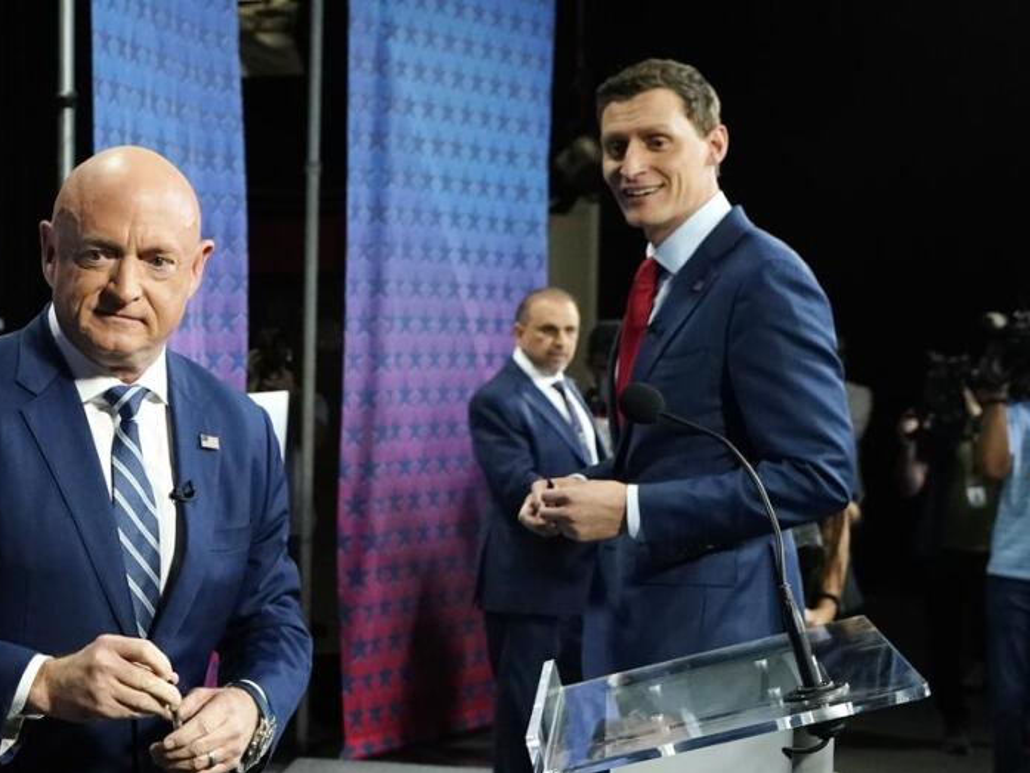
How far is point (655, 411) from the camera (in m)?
1.944
